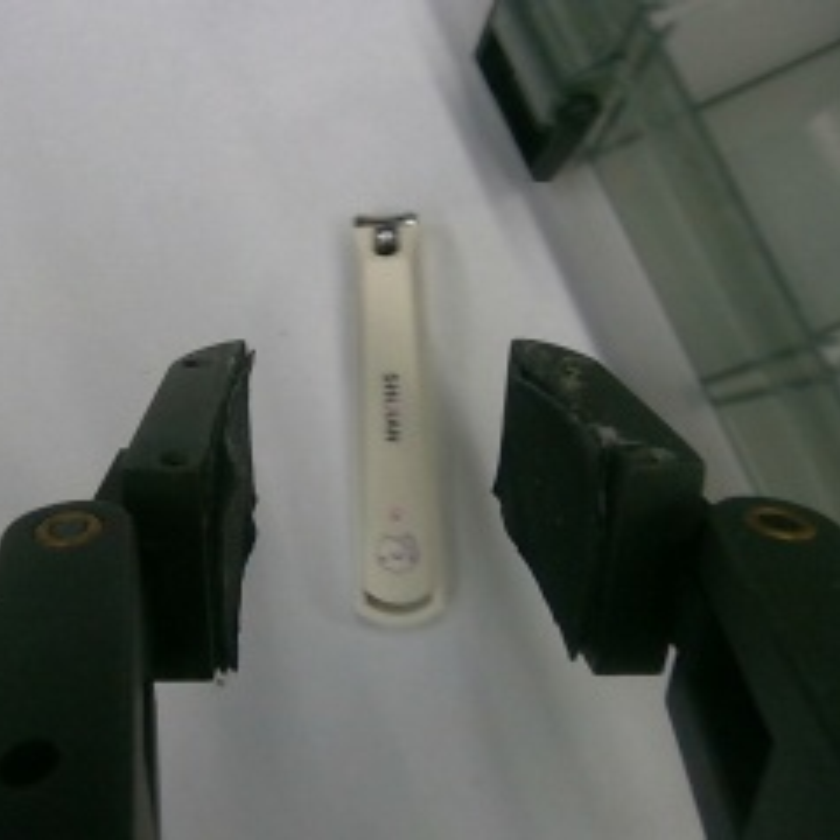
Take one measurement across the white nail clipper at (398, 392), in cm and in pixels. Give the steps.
True size ~ 7.0 cm
Endpoints: (397, 218), (401, 624)
Size in pixels = sqrt((401 - 397)**2 + (624 - 218)**2) = 406 px
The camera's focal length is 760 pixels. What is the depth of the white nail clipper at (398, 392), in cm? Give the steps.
Distance = focal length * true size / size in pixels = 760 * 7.0 / 406 = 13.1 cm
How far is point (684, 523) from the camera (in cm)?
7.6
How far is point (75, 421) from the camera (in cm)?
14.5
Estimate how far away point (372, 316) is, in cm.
12.7
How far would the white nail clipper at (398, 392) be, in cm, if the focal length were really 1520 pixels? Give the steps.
Distance = focal length * true size / size in pixels = 1520 * 7.0 / 406 = 26.2 cm
